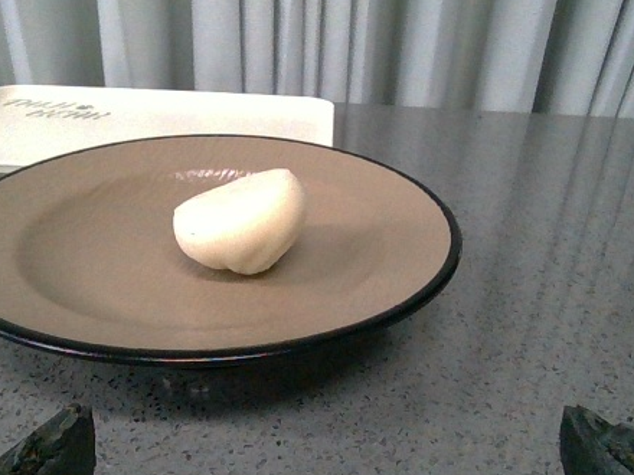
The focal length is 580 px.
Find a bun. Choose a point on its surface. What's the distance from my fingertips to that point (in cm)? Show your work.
Where the fingertips would meet: pixel (313, 422), depth ~ 10.0 cm
Bun: pixel (241, 220), depth ~ 23.1 cm
Forward = object depth - fingertip depth = 23.1 - 10.0 = 13.1 cm
Right of the fingertips ~ -1.9 cm
Down from the fingertips ~ -5.2 cm
Distance = sqrt(forward**2 + right**2 + down**2) = sqrt(13.1**2 + (-1.9)**2 + (-5.2)**2) = 14.2 cm
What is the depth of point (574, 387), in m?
0.229
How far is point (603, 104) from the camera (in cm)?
64.5
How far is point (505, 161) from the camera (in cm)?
49.4
